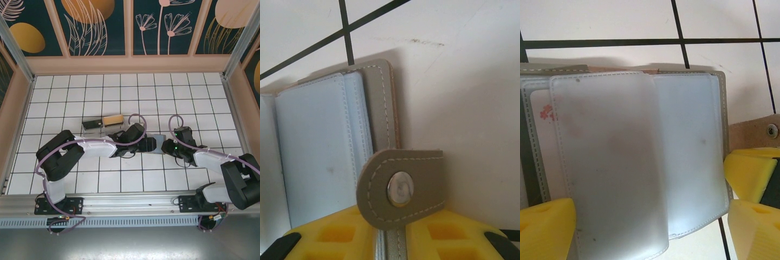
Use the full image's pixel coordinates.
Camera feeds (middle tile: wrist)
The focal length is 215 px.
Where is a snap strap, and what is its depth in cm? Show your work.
Location: (399, 189)
Endpoints: (400, 149), (400, 226)
Size in pixels = 226 − 149 = 77 px
Physical size ≈ 2.4 cm
Distance from the camera = focal length × physical size ÷ size in pixels = 215 × 2.4 ÷ 77 = 6.7 cm
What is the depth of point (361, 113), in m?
0.09
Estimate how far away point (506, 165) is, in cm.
7.4
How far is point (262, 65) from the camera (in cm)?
14.9
